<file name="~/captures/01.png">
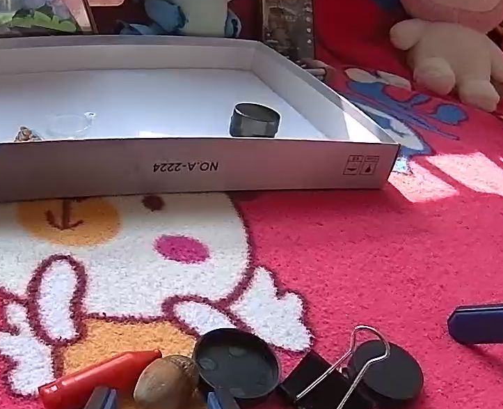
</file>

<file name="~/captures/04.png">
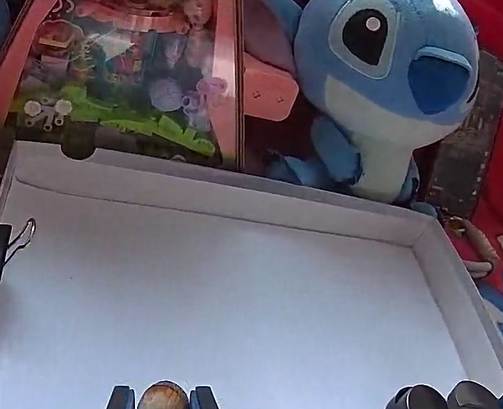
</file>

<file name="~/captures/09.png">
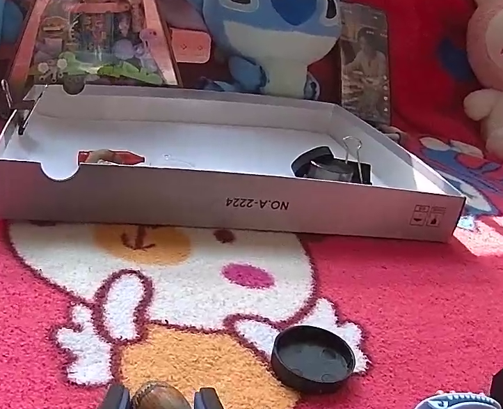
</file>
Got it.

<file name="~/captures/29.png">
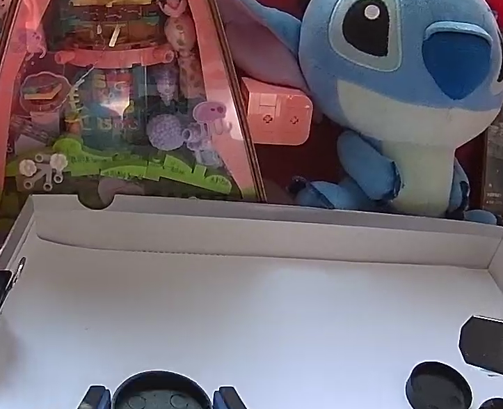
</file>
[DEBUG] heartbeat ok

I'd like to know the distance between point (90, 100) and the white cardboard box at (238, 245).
11.5 cm

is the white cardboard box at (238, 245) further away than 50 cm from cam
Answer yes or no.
no

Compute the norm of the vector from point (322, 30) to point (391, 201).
11.0 cm

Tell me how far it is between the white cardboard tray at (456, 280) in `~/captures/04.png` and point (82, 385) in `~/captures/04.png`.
26.2 cm

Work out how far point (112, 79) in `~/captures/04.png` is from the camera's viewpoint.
28.9 cm

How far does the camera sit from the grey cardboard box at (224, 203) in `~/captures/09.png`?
29.2 cm

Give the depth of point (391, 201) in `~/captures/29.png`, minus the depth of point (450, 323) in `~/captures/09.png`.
5.8 cm

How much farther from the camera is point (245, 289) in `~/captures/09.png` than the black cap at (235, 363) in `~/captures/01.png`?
5.8 cm

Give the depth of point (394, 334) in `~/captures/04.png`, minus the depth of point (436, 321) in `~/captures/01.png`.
6.4 cm

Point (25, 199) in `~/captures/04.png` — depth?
27.7 cm

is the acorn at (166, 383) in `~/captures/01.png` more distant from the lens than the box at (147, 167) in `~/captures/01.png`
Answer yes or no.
no

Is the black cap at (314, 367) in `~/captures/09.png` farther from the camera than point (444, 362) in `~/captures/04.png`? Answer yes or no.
no

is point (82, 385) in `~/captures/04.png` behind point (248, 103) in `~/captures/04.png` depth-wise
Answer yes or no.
no

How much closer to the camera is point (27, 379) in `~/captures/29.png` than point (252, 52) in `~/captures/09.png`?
31.7 cm

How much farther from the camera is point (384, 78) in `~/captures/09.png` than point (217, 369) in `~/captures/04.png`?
39.3 cm

